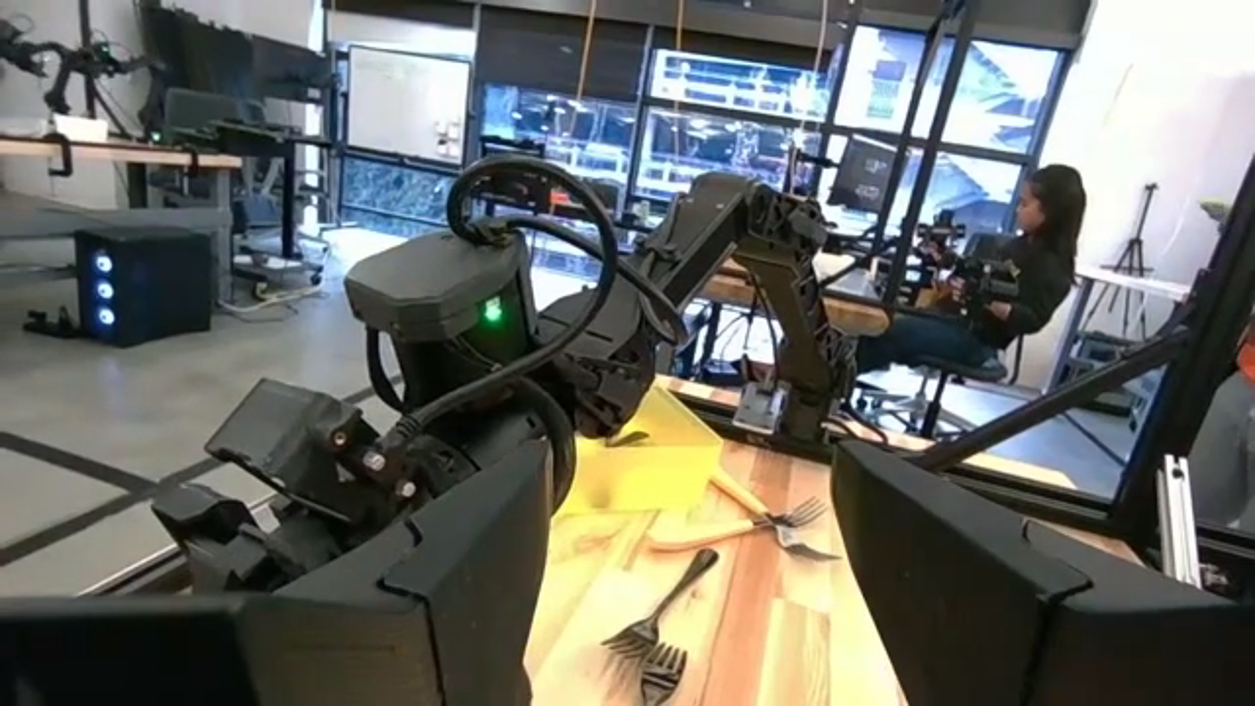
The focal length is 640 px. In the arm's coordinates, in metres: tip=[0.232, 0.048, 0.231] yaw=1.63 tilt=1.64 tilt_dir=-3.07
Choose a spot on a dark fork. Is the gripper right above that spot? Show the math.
Dark fork: at (634, 640)
Going straight down, the gripper lands: below the picture
Gap right in the picture ≈ 0.032 m
Gap up in the picture ≈ 0.251 m
Picture right, in the arm's axes = (cos(yaw), sin(yaw)) = (cos(1.63), sin(1.63)) = (-0.059, 0.998)
Picture up, in the arm's axes = (-sin(yaw), cos(yaw)) = (-0.998, -0.059)
Move = gap right × picture right + gap up × picture up = 0.032 × (-0.059, 0.998) + 0.251 × (-0.998, -0.059) = (-0.252, 0.017) m
Target = tip + move = (0.232, 0.048) + (-0.252, 0.017) = (-0.020, 0.065) m
Length of the move = √((-0.252)² + 0.017²) = 0.253 m
Lined up (within 0.02 m)? 0.253 ≥ 0.02, so no
